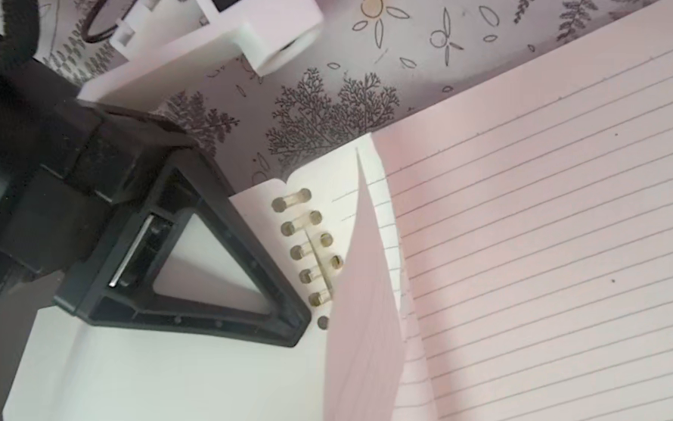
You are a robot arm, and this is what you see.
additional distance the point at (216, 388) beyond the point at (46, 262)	7.8 cm.
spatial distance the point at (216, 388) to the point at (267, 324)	5.7 cm.
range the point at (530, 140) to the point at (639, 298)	7.0 cm.
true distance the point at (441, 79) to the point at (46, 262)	15.9 cm.
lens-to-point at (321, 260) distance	20.2 cm.
